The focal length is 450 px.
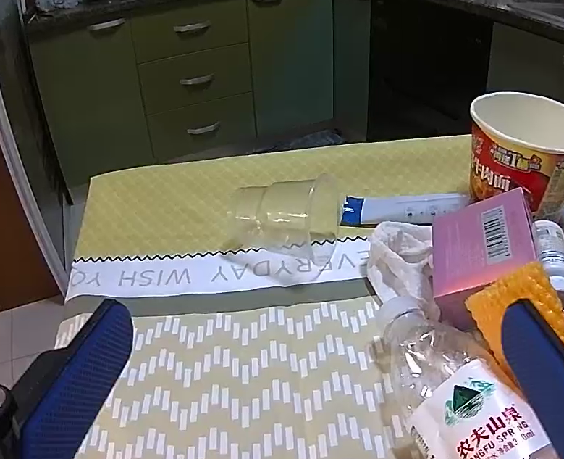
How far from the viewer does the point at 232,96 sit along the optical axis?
1.787 metres

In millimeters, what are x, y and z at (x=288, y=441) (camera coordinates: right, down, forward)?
(2, 134, 257)

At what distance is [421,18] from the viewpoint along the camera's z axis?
1.303 m

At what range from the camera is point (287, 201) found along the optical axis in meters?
0.437

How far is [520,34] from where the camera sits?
965 millimetres

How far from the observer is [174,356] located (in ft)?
1.034

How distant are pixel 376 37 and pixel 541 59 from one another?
0.750m

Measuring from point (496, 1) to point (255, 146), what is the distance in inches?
47.39

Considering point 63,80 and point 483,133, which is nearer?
point 483,133

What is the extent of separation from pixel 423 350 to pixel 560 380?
0.213 metres

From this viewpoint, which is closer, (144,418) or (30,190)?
(144,418)

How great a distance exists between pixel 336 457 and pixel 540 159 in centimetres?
28.2

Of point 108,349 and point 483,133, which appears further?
point 483,133

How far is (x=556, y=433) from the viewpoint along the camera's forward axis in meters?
0.074

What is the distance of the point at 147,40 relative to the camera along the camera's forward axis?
1.509m

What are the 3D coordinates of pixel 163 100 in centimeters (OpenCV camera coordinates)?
(-47.9, -50.2, 167.6)

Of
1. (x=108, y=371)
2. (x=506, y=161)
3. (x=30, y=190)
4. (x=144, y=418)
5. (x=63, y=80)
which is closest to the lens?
(x=108, y=371)

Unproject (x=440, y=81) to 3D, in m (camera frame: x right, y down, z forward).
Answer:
(0.519, -0.480, 1.337)

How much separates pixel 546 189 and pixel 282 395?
280 millimetres

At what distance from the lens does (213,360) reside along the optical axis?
1.020ft

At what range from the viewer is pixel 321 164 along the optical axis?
48.2 cm

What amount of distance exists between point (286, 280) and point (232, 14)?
151.9 cm

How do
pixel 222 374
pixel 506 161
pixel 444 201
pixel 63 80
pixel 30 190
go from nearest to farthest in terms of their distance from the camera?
pixel 222 374 → pixel 506 161 → pixel 444 201 → pixel 30 190 → pixel 63 80
